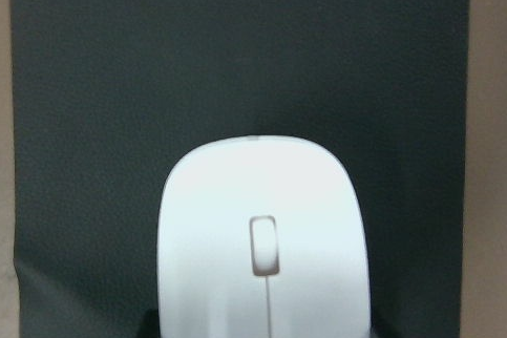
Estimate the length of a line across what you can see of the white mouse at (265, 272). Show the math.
True span ~ 5.9 cm
Edges: (157, 272), (367, 272)
Apparent span = 367 - 157 = 210 px
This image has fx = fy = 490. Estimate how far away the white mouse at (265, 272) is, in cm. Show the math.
Depth = focal length * true span / apparent span = 490 * 5.9 / 210 = 13.8 cm
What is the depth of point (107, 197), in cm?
17.9
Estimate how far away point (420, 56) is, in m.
0.180
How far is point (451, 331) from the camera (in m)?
0.186
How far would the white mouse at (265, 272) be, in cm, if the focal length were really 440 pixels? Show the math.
Depth = focal length * true span / apparent span = 440 * 5.9 / 210 = 12.4 cm
